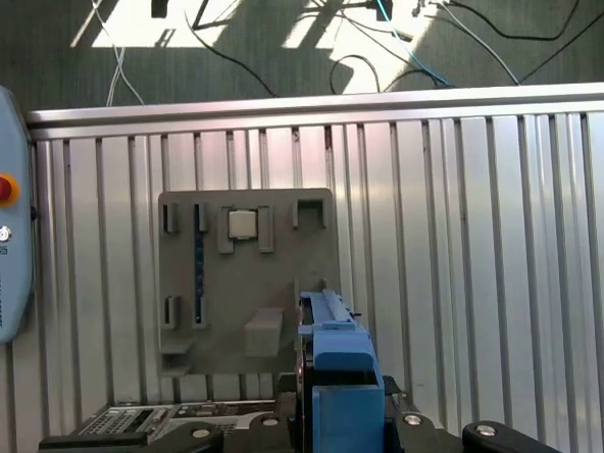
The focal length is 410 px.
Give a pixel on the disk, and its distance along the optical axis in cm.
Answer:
(336,361), 12.0 cm

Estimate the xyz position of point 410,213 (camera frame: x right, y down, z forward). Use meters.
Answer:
(0.132, -0.015, 0.492)

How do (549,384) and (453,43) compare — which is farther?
(453,43)

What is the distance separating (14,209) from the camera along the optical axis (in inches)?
18.02

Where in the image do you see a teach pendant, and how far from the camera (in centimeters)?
[5, 213], 45.6 centimeters

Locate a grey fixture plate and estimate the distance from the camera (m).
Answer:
(244, 285), 0.478 m

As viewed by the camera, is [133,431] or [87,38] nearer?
[133,431]

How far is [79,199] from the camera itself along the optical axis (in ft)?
1.620

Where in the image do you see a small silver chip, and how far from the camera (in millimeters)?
[242,224], 473 millimeters

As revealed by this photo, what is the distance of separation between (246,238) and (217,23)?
3.725 feet

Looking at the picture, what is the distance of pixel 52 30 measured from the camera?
1362 mm

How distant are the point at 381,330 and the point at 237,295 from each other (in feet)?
0.582

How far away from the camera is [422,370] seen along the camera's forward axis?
18.95 inches

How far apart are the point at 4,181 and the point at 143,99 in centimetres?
99.4

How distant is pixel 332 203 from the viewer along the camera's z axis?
0.488 m

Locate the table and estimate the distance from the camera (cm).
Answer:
(495,244), 49.0 cm

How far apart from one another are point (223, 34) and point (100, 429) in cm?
127.1

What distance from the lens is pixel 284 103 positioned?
19.59 inches

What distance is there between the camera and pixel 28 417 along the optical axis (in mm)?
479

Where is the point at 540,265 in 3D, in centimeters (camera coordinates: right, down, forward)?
(29.2, 4.8, 48.8)

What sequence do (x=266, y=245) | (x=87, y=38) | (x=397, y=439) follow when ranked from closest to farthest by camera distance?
(x=397, y=439), (x=266, y=245), (x=87, y=38)

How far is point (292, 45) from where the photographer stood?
1.353 meters
